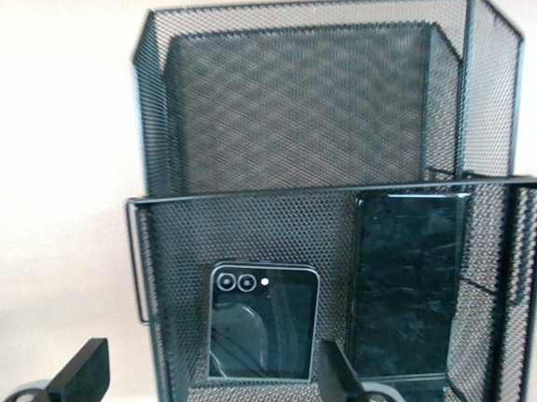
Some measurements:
What is the depth value of the small black phone seen at (262,301) in cm? Just the number. 24.4
Please work out how wide the small black phone seen at (262,301) is. In cm, please. Just the number. 7.2
